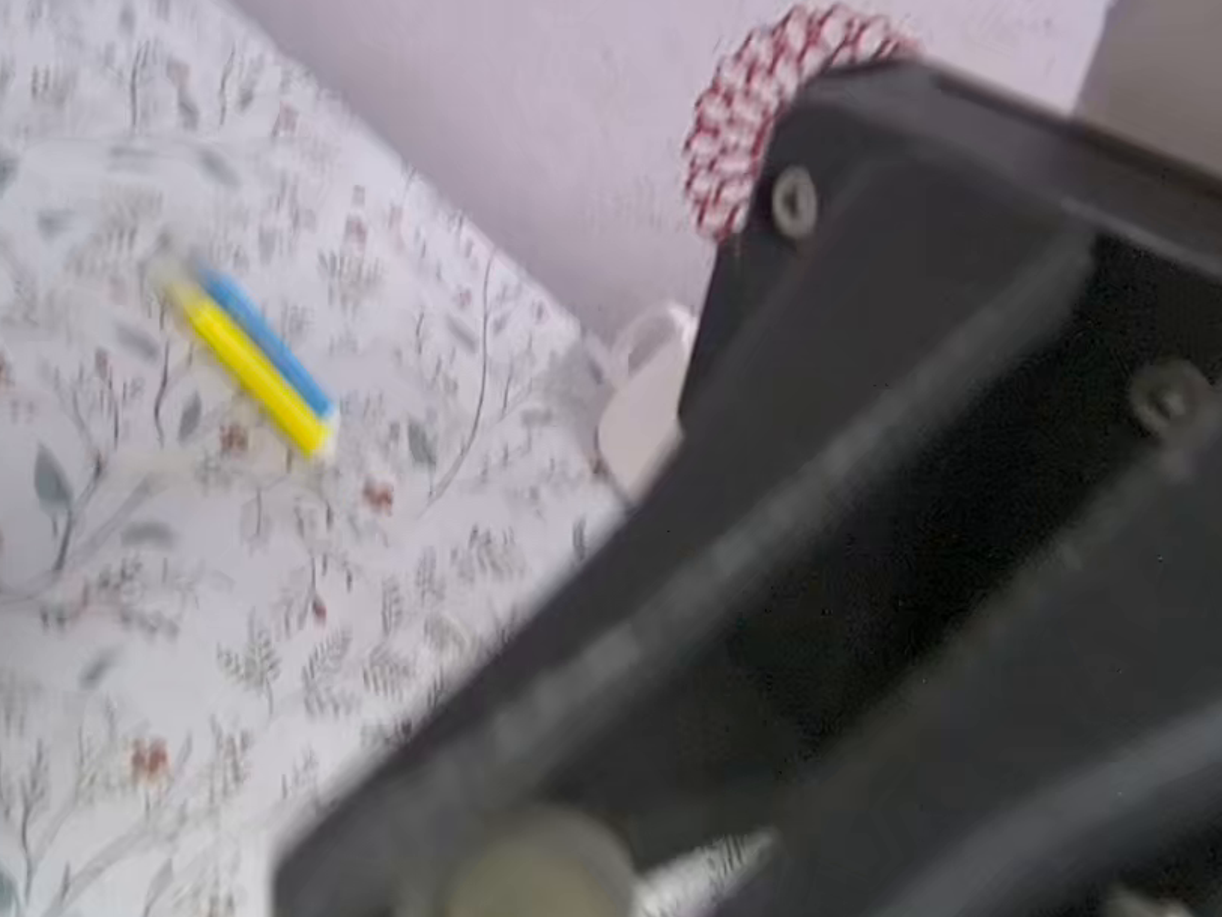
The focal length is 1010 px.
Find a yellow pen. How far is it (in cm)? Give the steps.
Position in the image: (184, 293)
Endpoints: (160, 276), (326, 448)
Span in pixels = √((326 − 160)² + (448 − 276)²) = 239 px
Actual span ≈ 12.0 cm
Distance from the camera = focal length × actual span ÷ span in pixels = 1010 × 12.0 ÷ 239 = 50.7 cm
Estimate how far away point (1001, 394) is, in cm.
9.4
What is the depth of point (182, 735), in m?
0.368
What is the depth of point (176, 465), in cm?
43.9
